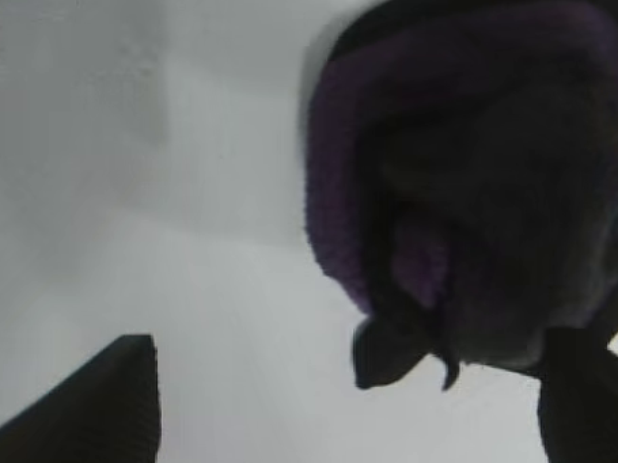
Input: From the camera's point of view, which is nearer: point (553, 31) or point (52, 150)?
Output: Point (553, 31)
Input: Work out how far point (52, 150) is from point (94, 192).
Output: 0.016 meters
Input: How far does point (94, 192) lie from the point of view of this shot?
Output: 0.199 meters
